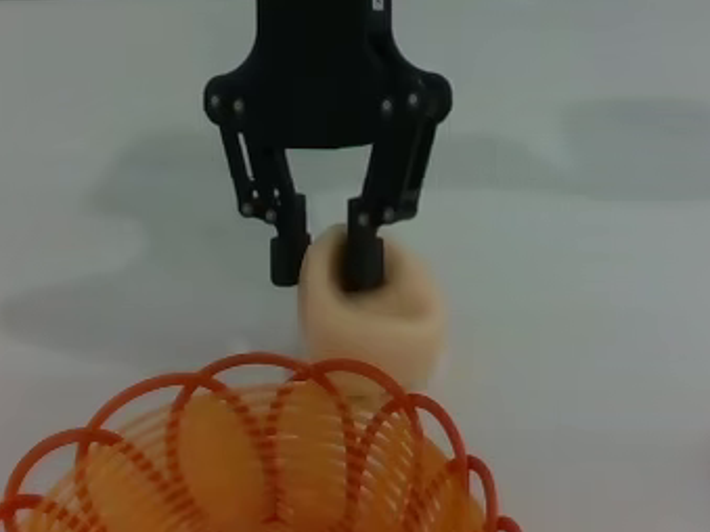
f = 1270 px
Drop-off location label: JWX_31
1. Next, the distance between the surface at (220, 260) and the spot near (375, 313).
about 13.4 cm
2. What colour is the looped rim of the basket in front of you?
Red-orange
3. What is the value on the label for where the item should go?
JWX_31
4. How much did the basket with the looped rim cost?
Can't tell from the photo
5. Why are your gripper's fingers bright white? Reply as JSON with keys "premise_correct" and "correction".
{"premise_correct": false, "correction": "The gripper's fingers are black, not bright white."}
